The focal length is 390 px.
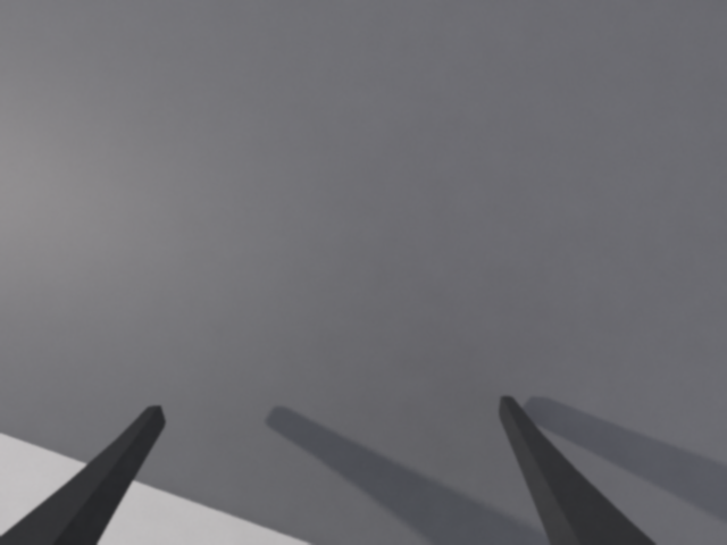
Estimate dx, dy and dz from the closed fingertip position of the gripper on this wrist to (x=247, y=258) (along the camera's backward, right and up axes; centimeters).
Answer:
(-1.3, -2.3, 3.5)

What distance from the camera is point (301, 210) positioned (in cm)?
10.0

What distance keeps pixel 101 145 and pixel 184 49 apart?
35 millimetres

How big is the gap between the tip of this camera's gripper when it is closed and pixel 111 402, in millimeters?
67

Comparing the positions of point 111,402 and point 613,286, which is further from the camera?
point 111,402

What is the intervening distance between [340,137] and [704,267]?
0.291 feet

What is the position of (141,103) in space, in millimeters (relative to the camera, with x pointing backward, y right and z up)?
(-106, -61, 46)

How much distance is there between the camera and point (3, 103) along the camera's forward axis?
4.45 inches

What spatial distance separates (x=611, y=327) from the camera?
89mm

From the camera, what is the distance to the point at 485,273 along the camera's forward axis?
0.306ft

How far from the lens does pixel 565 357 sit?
91 mm

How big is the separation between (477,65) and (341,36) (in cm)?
3.5

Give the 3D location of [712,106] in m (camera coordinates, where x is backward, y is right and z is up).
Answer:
(-0.085, 0.076, 0.036)

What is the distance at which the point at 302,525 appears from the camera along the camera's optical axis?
0.333 ft

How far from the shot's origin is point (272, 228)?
101 mm

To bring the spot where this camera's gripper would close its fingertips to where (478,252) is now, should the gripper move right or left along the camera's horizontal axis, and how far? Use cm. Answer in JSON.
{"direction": "right", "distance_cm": 3.5}

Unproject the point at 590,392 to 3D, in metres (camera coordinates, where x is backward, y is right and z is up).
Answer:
(-0.090, 0.053, -0.028)

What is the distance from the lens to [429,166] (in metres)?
0.10

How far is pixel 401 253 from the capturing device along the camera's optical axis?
9.6 cm

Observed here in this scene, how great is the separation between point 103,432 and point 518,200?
128 mm

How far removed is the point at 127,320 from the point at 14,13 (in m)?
0.10

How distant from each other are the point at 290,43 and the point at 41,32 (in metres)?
0.07
